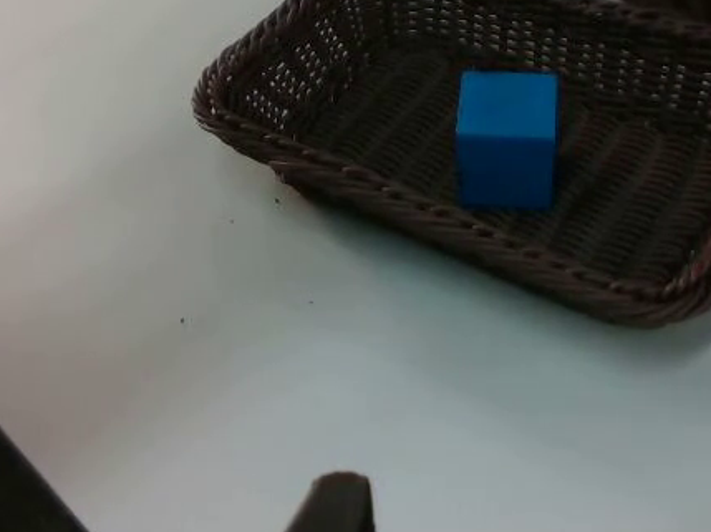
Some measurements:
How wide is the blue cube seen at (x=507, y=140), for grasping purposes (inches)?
1.9

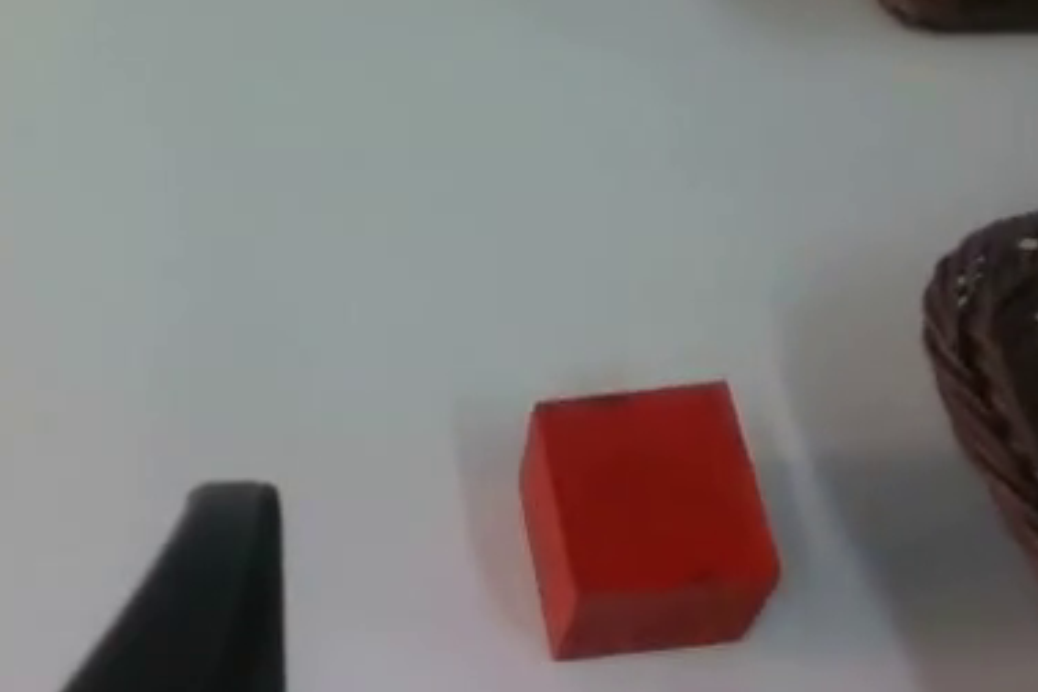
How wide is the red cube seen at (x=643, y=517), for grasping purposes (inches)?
2.3

